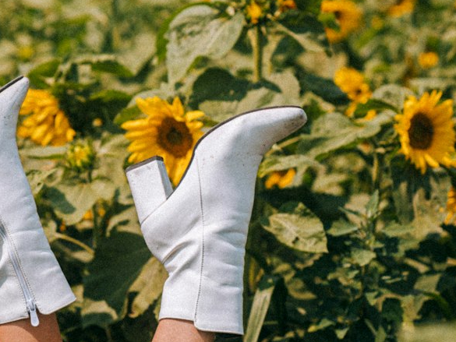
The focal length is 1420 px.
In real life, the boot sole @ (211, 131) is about 0.26 m long.
